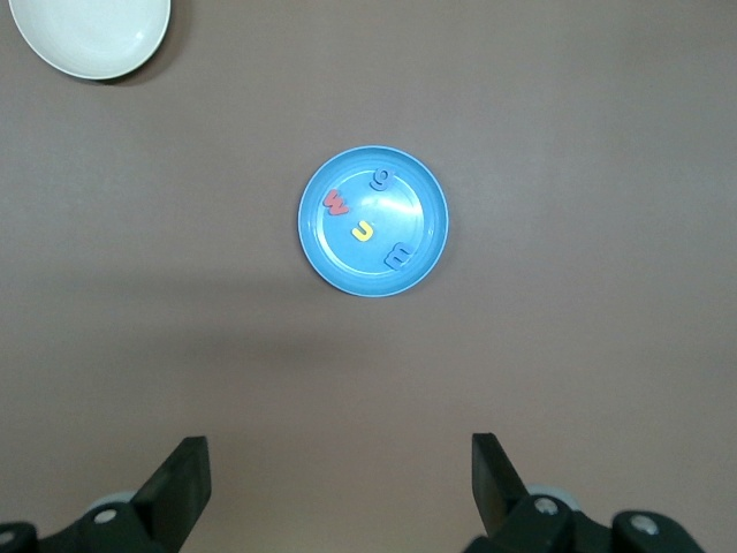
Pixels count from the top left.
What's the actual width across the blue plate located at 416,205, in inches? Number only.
7.8

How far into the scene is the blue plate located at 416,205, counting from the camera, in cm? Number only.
60.0

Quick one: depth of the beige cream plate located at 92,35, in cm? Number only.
57.3

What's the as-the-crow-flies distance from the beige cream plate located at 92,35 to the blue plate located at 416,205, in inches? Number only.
18.7

